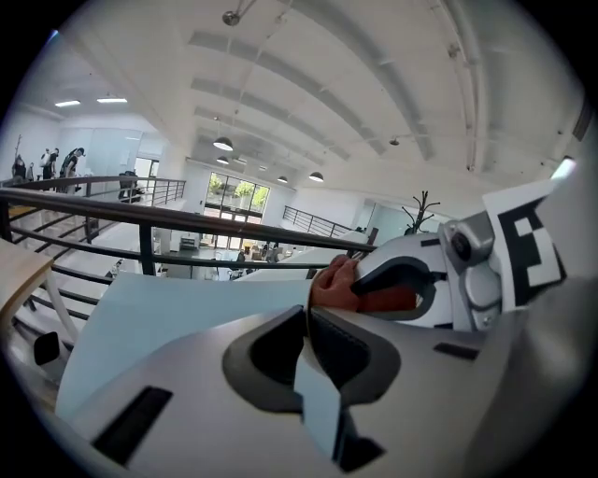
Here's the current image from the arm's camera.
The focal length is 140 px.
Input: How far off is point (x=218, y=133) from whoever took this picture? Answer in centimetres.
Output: Around 430.9 centimetres.
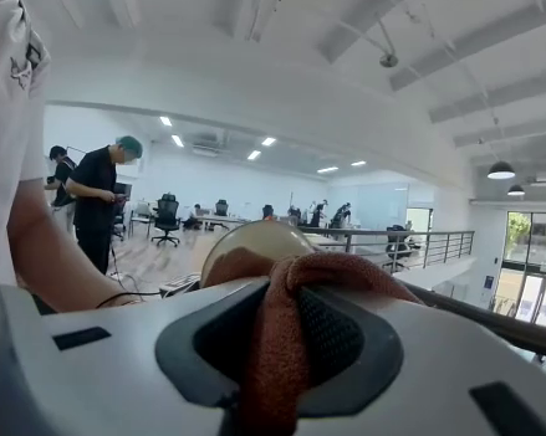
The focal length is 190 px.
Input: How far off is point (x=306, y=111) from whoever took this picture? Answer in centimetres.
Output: Around 226.2 centimetres.
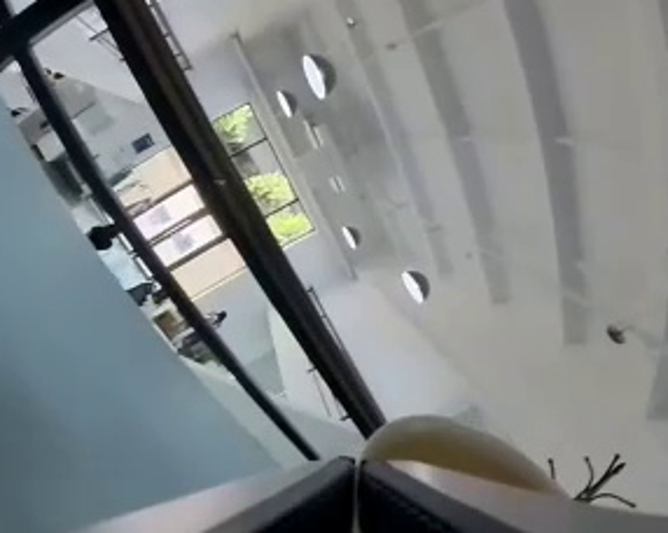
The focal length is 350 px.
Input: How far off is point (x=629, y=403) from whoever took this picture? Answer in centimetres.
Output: Around 325.1 centimetres.
